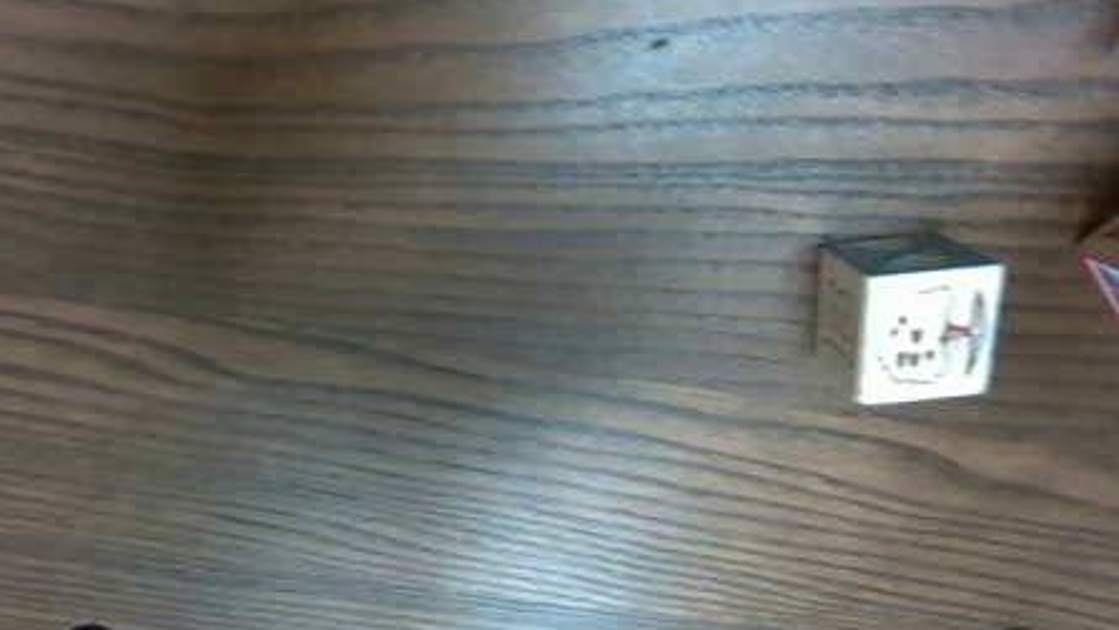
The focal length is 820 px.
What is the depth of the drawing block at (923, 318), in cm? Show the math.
Actual span ~ 3.8 cm
Endpoints: (819, 318), (997, 318)
Apparent span = 997 - 819 = 178 px
Distance from the camera = focal length * actual span / apparent span = 820 * 3.8 / 178 = 17.5 cm
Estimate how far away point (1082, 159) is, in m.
0.193
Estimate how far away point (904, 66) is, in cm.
18.3
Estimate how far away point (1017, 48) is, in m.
0.183
